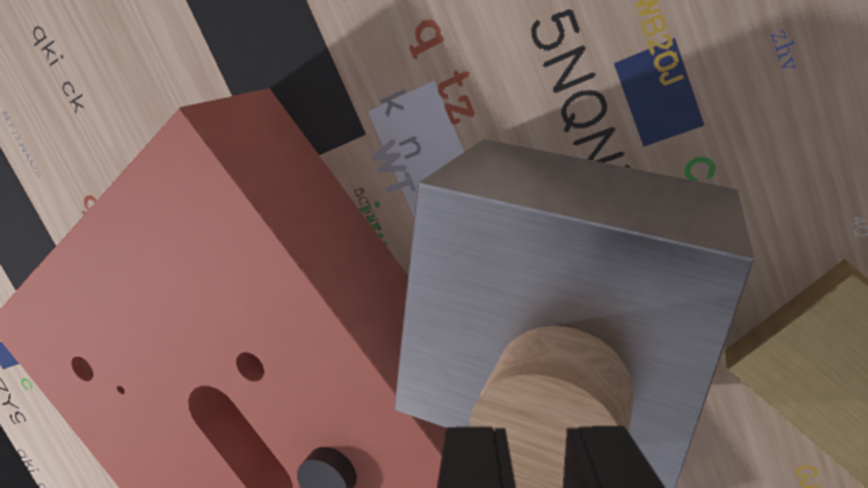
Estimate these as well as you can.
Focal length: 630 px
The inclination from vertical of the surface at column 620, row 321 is 90 degrees.
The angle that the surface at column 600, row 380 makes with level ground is 90 degrees.
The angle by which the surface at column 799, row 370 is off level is 0 degrees.
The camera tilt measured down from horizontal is 61 degrees.
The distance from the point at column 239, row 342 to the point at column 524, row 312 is 0.12m.
